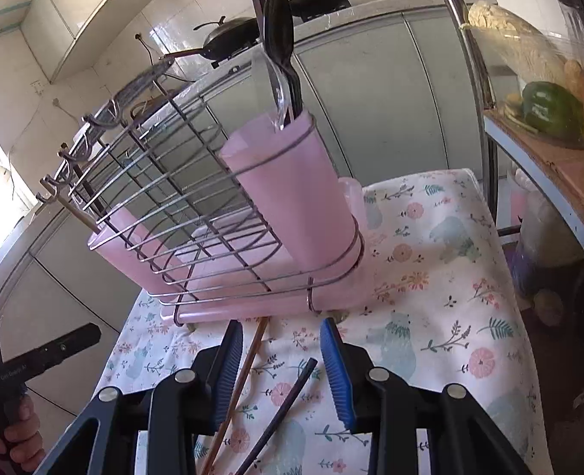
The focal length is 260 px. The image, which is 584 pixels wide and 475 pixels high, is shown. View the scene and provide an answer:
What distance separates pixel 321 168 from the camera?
0.155 meters

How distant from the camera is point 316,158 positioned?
148 mm

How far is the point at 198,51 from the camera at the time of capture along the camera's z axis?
871 millimetres

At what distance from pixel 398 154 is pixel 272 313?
0.888 m

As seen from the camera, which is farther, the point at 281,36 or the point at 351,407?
the point at 281,36

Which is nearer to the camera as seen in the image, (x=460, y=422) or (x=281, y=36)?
(x=460, y=422)

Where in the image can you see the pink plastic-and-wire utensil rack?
(242,235)

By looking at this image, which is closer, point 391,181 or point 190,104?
point 391,181

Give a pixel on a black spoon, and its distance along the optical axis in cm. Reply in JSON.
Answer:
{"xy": [280, 34], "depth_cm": 11.6}

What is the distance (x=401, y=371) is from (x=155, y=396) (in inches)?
6.65

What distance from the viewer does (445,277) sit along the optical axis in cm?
19.0

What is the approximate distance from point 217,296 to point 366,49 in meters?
0.848

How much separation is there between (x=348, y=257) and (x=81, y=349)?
0.239 m

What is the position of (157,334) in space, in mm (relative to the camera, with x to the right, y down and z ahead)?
(-192, 136, 323)

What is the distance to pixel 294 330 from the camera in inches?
9.40

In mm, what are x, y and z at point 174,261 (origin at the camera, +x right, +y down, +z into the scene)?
(-143, 28, 298)

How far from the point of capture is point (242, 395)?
0.670ft

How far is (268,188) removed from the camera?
15.1cm

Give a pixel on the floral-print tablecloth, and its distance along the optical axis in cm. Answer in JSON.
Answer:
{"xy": [433, 303], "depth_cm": 18.8}

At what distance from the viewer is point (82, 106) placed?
1152 mm
